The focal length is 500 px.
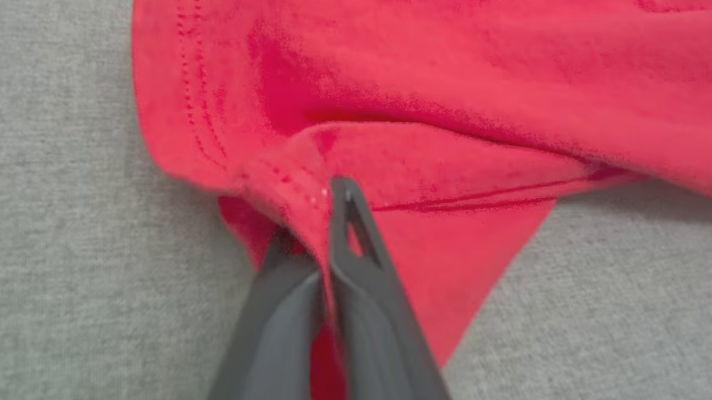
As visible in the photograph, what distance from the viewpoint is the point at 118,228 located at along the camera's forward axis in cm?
11.4

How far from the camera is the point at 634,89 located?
0.17 meters

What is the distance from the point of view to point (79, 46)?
0.460 ft

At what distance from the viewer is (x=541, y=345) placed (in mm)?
127

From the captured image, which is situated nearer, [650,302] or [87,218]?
[87,218]

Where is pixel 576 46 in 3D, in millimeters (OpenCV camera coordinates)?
(73, -50, 163)

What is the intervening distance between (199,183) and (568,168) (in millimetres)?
104

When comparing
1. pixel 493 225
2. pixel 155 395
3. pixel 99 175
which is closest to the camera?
pixel 155 395

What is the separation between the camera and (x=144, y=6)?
0.12 metres

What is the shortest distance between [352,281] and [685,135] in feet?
0.45

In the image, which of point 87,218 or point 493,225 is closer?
point 87,218

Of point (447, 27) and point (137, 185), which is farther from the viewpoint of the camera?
point (447, 27)

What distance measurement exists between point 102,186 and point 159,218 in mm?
16

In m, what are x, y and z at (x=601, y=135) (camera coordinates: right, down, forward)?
(0.071, -0.019, 0.146)

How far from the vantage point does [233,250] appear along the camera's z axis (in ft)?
0.39

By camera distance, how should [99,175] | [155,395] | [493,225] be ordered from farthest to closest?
[493,225] > [99,175] > [155,395]

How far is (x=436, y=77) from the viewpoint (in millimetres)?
143

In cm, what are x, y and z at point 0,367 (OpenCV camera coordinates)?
(-6.8, 3.2, 9.4)

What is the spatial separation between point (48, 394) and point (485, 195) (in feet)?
0.37

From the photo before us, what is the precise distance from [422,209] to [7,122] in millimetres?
109

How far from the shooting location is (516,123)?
140 millimetres

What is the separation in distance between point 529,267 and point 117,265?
0.341ft

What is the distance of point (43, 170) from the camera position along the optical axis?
0.382ft
